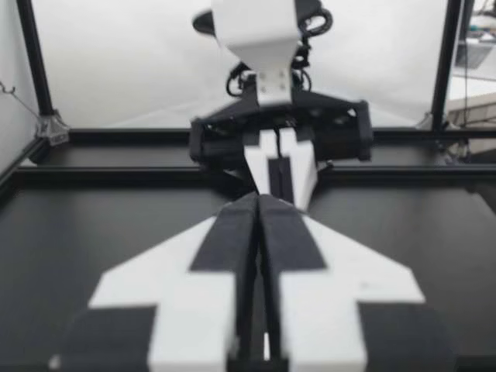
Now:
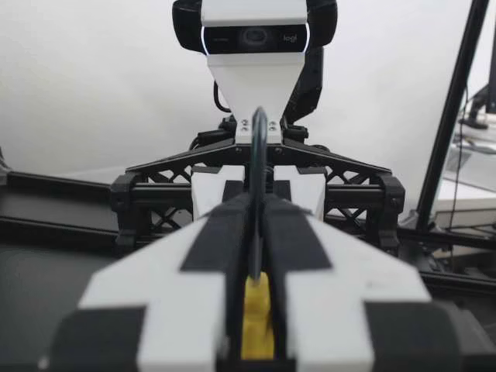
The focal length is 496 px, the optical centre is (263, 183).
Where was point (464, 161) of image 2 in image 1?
[484, 56]
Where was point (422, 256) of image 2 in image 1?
[439, 152]
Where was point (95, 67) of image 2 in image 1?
[124, 24]
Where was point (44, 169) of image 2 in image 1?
[97, 122]
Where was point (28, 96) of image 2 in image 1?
[71, 61]
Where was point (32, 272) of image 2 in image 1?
[109, 208]
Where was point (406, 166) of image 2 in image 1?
[417, 72]
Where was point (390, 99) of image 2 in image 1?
[394, 12]
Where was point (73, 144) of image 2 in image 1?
[117, 97]
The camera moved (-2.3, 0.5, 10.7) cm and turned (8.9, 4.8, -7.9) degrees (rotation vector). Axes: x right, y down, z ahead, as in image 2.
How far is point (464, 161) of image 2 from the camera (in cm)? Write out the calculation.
In image 1: (484, 56)
Lens distortion: small
With the camera's turn undone = (484, 56) rotated by (-8.9, -4.8, 7.9) degrees = (441, 165)
Shift in x = 441 - 464 = -23 px
Pixels from centre = 441 - 263 = 178 px
Depth = (focal length * move right - pixels from centre * move ahead) / shift = (496 * (-2.3) - 178 * 10.7) / (-23) = (-1140.8 - 1904.6) / (-23) = -3045.4 / (-23) = 132.4 cm
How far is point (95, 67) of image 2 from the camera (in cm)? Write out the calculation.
In image 1: (124, 24)
Lens distortion: small
With the camera's turn undone = (124, 24) rotated by (-8.9, -4.8, 7.9) degrees = (102, 83)
Shift in y = 83 - 67 = 16 px
Pixels from centre = 83 - 183 = -100 px
Depth = (focal length * move down - pixels from centre * move ahead) / shift = (496 * 0.5 - (-100) * 10.7) / 16 = (248 - (-1070)) / 16 = 1318 / 16 = 82.4 cm
